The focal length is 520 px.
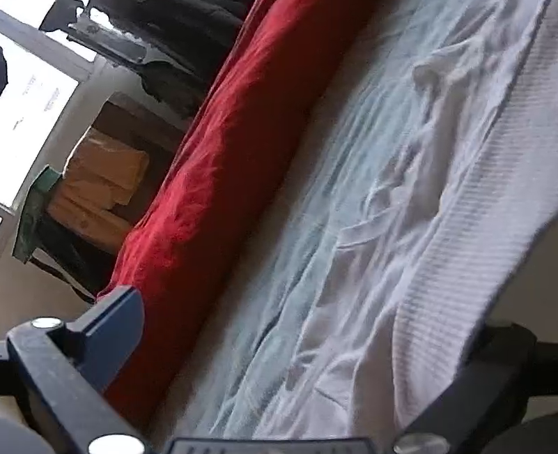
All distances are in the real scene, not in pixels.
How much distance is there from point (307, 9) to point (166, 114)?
1378 mm

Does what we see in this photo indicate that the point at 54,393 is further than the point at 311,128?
No

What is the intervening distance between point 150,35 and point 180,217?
100.1 cm

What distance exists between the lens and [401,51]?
50.2 cm

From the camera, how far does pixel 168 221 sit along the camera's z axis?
0.701 metres

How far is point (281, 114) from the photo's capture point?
654 millimetres

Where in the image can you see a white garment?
[518,150]

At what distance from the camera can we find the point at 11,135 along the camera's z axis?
216.7 centimetres

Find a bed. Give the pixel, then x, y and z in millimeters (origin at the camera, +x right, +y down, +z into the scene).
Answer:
[331,157], at (54, -70, 525)

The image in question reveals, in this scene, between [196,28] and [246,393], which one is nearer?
[246,393]

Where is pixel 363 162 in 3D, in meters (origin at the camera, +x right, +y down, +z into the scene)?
(0.074, -0.056, 0.452)

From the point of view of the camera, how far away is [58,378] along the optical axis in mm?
82

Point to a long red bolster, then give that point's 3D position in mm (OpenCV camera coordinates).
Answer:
(275,93), at (-4, -170, 652)

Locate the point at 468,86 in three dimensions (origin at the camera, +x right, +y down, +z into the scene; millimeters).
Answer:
(123, -88, 311)

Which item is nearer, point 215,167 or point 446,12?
point 446,12

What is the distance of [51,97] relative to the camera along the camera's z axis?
218.8cm

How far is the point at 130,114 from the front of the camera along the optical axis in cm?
176.2

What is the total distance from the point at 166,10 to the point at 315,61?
90.3 cm

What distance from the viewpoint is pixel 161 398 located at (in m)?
0.642

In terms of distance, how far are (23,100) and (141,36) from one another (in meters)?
0.989
